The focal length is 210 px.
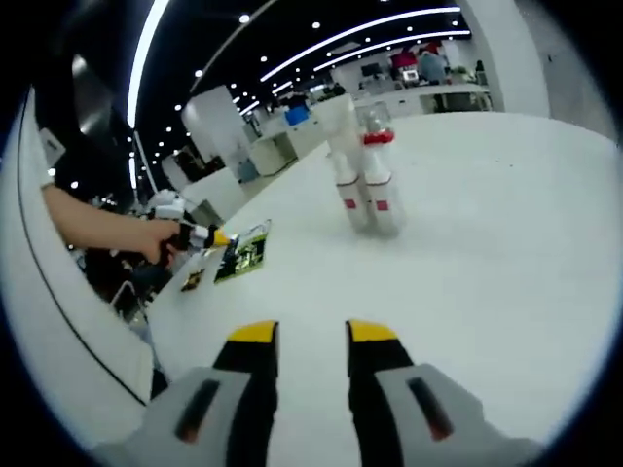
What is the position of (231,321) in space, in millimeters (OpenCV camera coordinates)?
(-116, 128, 252)

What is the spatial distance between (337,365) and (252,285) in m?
0.19

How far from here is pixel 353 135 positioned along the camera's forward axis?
9.16 inches

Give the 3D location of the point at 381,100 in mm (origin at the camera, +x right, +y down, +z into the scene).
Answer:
(737, -1419, 1790)

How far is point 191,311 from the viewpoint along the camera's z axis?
0.30m

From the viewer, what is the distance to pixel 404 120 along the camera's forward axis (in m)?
0.74

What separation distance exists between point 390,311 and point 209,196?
6.529 ft

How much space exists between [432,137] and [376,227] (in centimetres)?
44.4

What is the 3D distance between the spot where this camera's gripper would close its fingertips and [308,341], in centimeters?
8.8

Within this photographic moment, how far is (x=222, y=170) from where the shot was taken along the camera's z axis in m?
1.88

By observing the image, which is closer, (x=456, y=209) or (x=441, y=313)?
(x=441, y=313)

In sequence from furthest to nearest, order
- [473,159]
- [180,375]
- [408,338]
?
[473,159], [180,375], [408,338]

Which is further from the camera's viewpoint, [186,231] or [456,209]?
[186,231]

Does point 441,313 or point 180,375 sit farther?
point 180,375

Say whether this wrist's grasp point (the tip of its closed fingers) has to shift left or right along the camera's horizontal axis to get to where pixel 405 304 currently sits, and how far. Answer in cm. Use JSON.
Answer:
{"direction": "right", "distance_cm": 8.2}

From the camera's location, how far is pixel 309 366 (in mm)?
165

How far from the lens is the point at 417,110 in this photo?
1.59m

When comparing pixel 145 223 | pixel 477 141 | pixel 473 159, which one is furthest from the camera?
pixel 477 141

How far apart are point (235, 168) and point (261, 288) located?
173.07 inches

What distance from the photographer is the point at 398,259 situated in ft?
0.76

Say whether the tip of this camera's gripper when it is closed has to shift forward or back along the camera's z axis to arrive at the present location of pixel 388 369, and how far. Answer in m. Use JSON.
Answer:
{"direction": "back", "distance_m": 0.065}

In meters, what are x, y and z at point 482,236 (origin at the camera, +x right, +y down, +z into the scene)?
(0.215, 0.007, 0.193)

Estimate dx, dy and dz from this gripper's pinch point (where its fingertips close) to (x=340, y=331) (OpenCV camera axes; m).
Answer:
(0.016, 0.045, 0.059)

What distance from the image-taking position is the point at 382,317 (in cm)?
18.1

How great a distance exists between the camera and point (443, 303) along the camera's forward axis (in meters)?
0.16

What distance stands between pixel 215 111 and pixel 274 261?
15.382ft

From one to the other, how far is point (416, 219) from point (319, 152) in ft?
2.01
